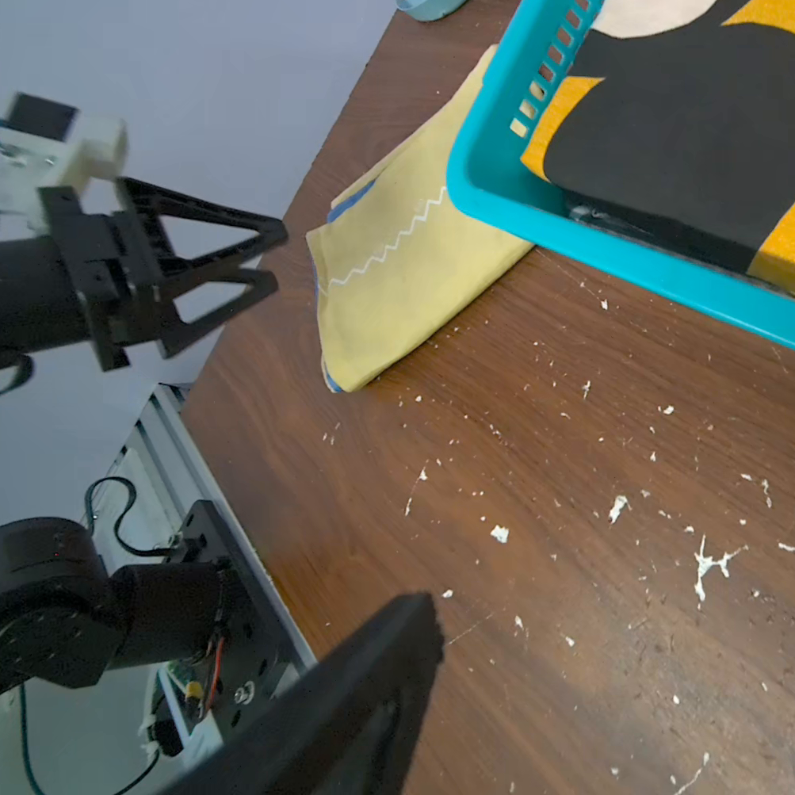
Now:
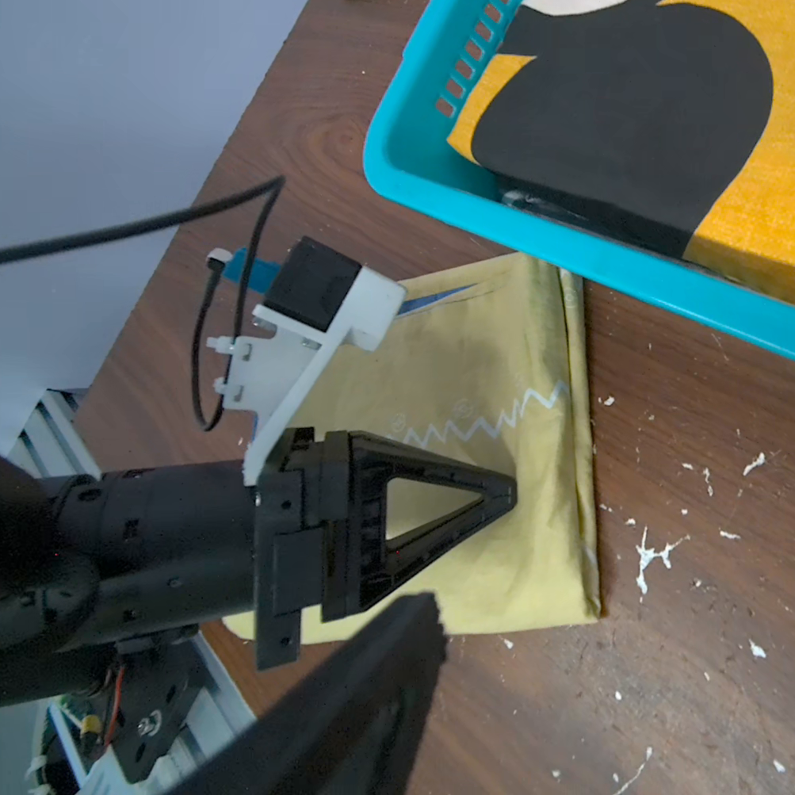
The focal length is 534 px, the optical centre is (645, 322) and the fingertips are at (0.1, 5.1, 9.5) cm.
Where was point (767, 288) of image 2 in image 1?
out of view
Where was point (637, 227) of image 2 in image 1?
[701, 243]
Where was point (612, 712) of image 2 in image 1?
[670, 716]
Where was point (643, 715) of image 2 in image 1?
[700, 721]
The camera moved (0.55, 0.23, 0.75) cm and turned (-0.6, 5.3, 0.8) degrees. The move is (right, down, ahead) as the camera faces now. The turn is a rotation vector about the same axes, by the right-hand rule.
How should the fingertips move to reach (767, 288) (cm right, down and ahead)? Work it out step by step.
Match in image 1: out of view, so can't triangulate
Estimated depth ≈ 19.7 cm
Right of the camera = (x - centre x) · depth / focal length = (767 - 645) · 19.7 / 534 = 4.5 cm
Down from the camera = (y - centre y) · depth / focal length = (288 - 322) · 19.7 / 534 = -1.3 cm
From the fingertips = (right, down, depth) - fingertips = (4.5, -1.3, 19.7) - (0.1, 5.1, 9.5) = (4.4, -6.4, 10.2) cm
Would closing now pinch that exact spot? no
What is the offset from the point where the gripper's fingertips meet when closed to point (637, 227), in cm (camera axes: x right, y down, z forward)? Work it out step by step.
Match in image 1: (701, 243)
Lens distortion: small
Corrected for the turn = (701, 243) rotated by (0.6, -5.3, -0.8) degrees = (650, 237)
Parallax in x = 650 - 637 = 13 px
Pixels from centre = 650 - 645 = 5 px
Depth = (focal length · move right - pixels from centre · move ahead) / parallax = (534 · 0.55 - 5 · 0.75) / 13 = (293.7 - 3.75) / 13 = 289.95 / 13 = 22.3 cm
Right of the camera ≈ -0.3 cm
Down from the camera ≈ -3.7 cm
From the fingertips = (right, down, depth) - fingertips = (-0.3, -3.7, 22.3) - (0.1, 5.1, 9.5) = (-0.4, -8.8, 12.8) cm
Would closing now pinch that exact spot? no
